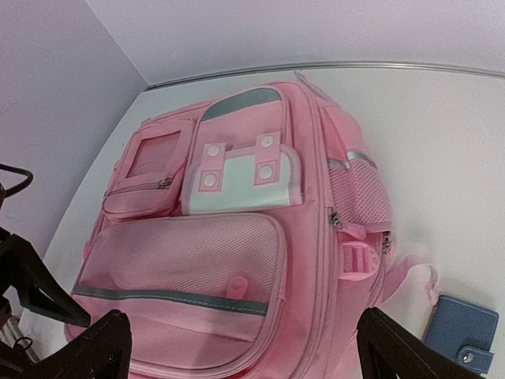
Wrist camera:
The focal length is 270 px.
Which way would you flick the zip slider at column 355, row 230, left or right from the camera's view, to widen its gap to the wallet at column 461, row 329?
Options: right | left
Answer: left
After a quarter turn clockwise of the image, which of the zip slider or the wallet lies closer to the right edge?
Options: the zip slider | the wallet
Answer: the zip slider
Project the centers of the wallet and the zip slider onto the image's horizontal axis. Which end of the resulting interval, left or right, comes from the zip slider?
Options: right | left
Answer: left
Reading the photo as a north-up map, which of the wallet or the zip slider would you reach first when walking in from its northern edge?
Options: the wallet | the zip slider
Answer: the zip slider
